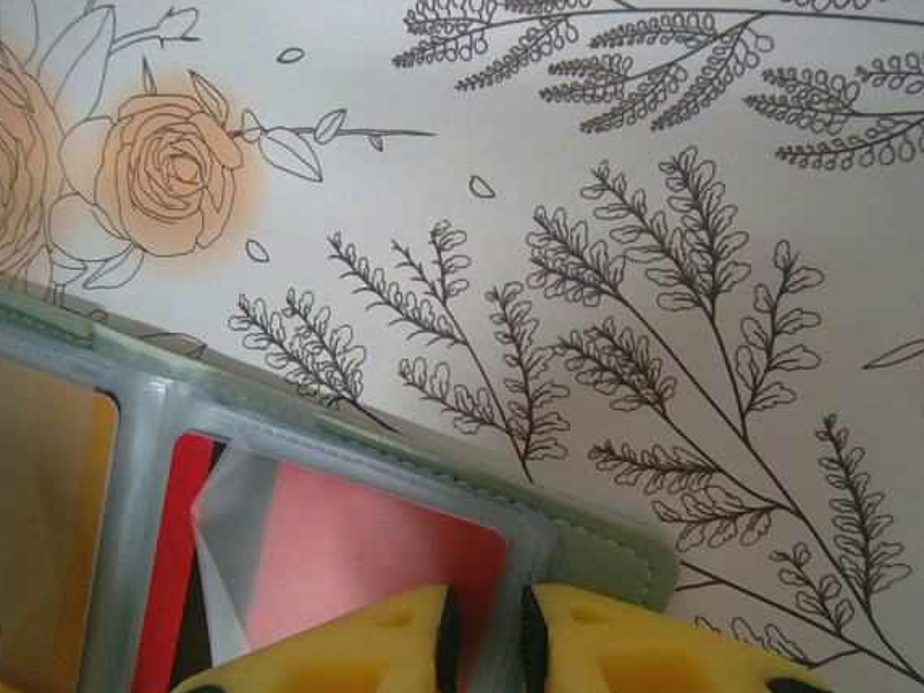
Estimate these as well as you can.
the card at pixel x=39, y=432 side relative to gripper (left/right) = Left
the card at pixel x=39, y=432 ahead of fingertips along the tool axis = 0.9 in
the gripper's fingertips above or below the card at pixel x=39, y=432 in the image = Below
